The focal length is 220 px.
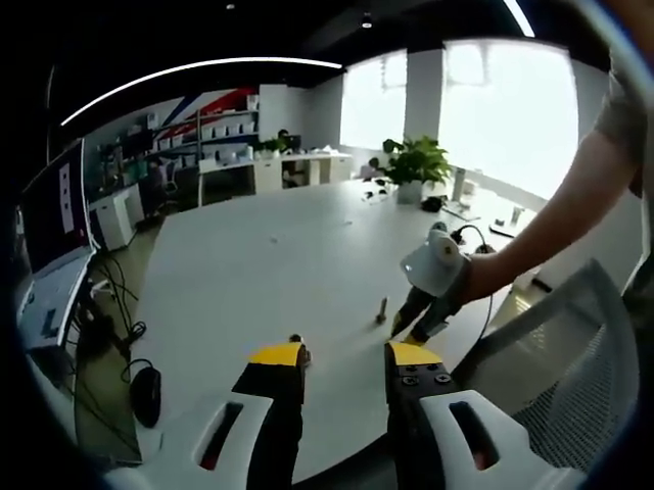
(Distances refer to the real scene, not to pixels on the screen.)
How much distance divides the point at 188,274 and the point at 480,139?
3071 millimetres

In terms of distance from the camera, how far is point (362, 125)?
383.2 centimetres

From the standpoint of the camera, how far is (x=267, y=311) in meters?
0.399

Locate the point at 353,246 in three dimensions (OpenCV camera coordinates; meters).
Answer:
(0.033, -0.009, 0.644)

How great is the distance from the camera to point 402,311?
345 mm

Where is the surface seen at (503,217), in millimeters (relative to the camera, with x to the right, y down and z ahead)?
(959, -187, 1019)

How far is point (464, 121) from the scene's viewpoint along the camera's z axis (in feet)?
7.084

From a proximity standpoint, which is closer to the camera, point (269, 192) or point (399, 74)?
point (269, 192)

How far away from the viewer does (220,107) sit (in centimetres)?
416.3

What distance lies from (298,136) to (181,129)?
3.481 meters

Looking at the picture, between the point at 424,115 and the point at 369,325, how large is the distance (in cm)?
306.3

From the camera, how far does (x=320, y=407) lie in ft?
0.791

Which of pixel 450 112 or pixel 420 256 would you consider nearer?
pixel 420 256

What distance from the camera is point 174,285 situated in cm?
43.3

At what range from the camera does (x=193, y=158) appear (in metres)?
4.248

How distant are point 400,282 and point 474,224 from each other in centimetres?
64.5

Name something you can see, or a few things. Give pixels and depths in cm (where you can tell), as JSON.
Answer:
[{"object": "upright stud", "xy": [306, 357]}, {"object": "potted plant", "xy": [414, 172], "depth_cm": 94.6}]

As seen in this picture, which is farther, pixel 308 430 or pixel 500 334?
pixel 500 334
